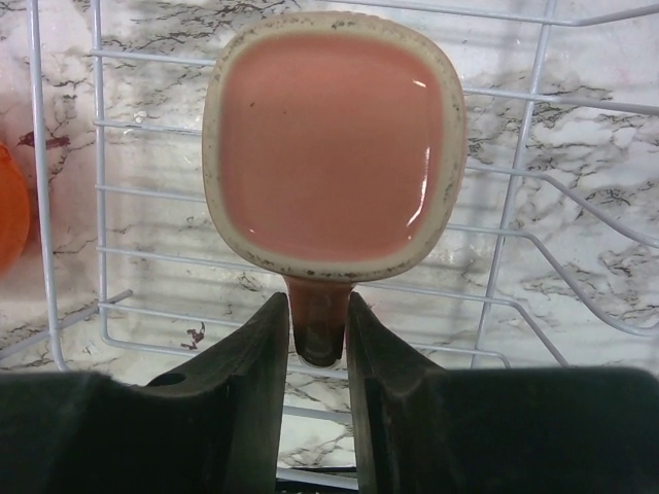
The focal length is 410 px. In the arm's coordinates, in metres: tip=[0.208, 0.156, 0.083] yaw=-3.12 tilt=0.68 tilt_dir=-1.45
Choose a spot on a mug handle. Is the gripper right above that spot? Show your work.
Mug handle: at (319, 324)
Going straight down, the gripper lands at: (315, 302)
Error right in the image: about 0.005 m
Error up in the image: about 0.004 m
Image right, in the arm's axes = (cos(yaw), sin(yaw)) = (cos(-3.12), sin(-3.12)) = (-1.000, -0.022)
Image up, in the arm's axes = (-sin(yaw), cos(yaw)) = (0.022, -1.000)
Move = error right * image right + error up * image up = 0.005 * (-1.000, -0.022) + 0.004 * (0.022, -1.000) = (-0.005, -0.004) m
New position = tip + move = (0.208, 0.156) + (-0.005, -0.004) = (0.203, 0.152) m
Length of the move = sqrt((-0.005)^2 + (-0.004)^2) = 0.006 m
Lined up (within 0.02 m)? 0.006 < 0.02, so yes
